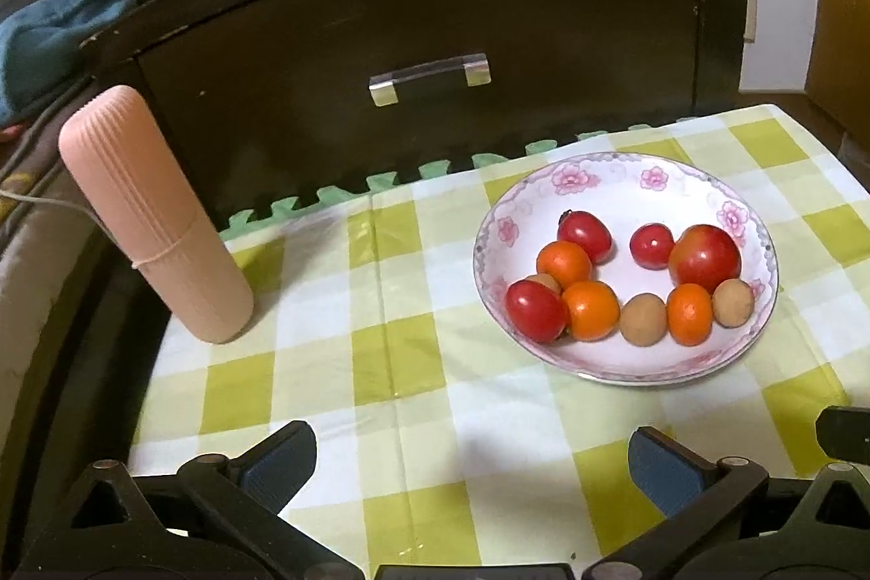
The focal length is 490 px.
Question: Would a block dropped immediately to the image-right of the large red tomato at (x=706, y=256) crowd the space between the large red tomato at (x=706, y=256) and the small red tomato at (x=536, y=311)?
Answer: No

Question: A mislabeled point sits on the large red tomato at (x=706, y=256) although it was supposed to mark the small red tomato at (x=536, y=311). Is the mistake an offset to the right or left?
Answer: Right

